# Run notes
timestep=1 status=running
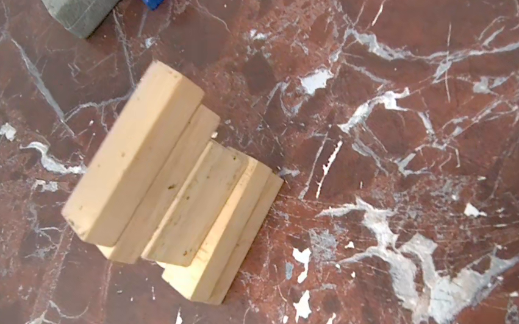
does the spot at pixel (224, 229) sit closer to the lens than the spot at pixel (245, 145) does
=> yes
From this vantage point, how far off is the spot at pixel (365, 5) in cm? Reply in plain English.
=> The range from the camera to the spot at pixel (365, 5) is 25.0 centimeters.
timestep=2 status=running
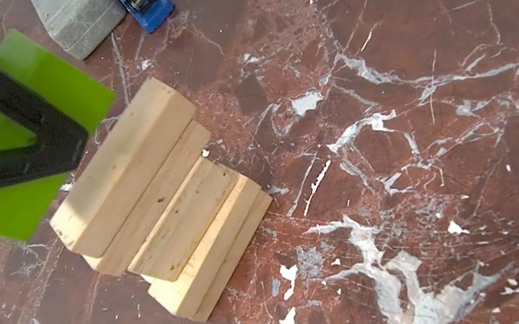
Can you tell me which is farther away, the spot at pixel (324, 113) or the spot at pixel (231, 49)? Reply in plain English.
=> Between the spot at pixel (324, 113) and the spot at pixel (231, 49), the more distant from the lens is the spot at pixel (231, 49).
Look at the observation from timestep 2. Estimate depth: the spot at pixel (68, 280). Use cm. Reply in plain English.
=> The spot at pixel (68, 280) is at a depth of 31.8 centimeters.
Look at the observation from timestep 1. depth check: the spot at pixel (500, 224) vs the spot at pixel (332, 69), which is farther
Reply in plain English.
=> Comparing the spot at pixel (332, 69) and the spot at pixel (500, 224), the more distant object is the spot at pixel (332, 69).
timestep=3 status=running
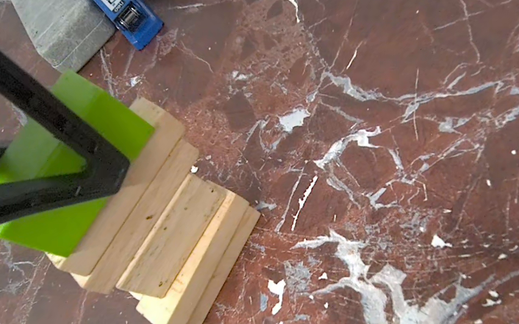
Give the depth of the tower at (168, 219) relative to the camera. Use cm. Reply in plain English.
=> In this image, the depth of the tower at (168, 219) is roughly 20.9 centimeters.
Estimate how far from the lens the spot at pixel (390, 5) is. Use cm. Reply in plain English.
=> The scene depth at the spot at pixel (390, 5) is 26.3 centimeters.
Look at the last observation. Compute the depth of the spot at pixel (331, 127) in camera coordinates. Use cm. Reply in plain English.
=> The spot at pixel (331, 127) sits 24.9 centimeters from the camera.
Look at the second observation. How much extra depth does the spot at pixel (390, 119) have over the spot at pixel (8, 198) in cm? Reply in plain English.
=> The distance from the camera to the spot at pixel (390, 119) exceeds that to the spot at pixel (8, 198) by 6.7 centimeters.
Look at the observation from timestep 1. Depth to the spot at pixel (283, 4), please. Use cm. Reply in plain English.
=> As far as I can tell, the spot at pixel (283, 4) is 29.1 centimeters from the camera.
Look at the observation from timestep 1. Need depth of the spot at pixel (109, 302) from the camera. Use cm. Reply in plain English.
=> Looking through the camera, the spot at pixel (109, 302) is about 29.1 centimeters away.
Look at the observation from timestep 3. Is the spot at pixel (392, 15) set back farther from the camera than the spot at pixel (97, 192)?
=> yes
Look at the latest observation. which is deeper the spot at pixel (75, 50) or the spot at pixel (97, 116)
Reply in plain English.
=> From the camera's viewpoint, the farther of the spot at pixel (75, 50) and the spot at pixel (97, 116) is the spot at pixel (75, 50).
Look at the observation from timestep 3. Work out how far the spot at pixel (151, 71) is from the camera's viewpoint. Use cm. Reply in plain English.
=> The distance from the camera to the spot at pixel (151, 71) comes out to 37.3 centimeters.
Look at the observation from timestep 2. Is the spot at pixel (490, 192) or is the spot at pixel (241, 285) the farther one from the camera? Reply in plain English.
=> Of the spot at pixel (490, 192) and the spot at pixel (241, 285), the one farther from the camera is the spot at pixel (241, 285).
